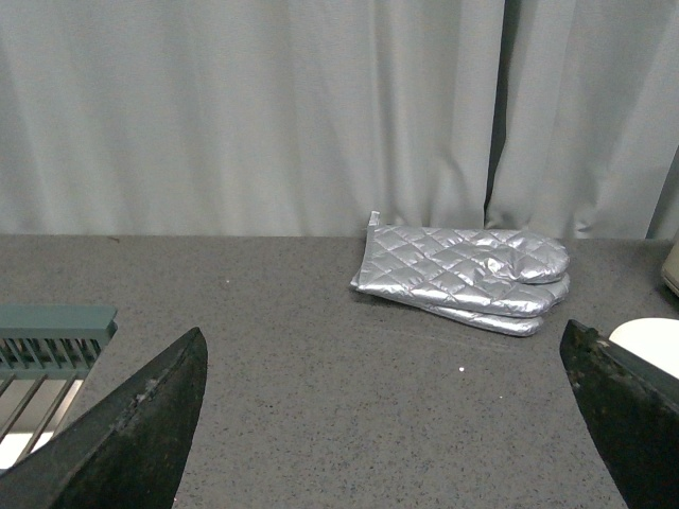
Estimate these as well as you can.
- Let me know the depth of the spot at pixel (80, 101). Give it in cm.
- The depth is 53.8 cm.
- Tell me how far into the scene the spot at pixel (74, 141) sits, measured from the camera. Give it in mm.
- 567 mm or so.
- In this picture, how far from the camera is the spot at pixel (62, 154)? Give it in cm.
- Roughly 57.7 cm.
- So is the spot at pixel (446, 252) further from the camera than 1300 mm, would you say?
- Nope
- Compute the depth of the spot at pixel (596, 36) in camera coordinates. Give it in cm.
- Around 51.0 cm.
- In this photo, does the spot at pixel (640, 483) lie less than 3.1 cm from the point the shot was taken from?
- Nope
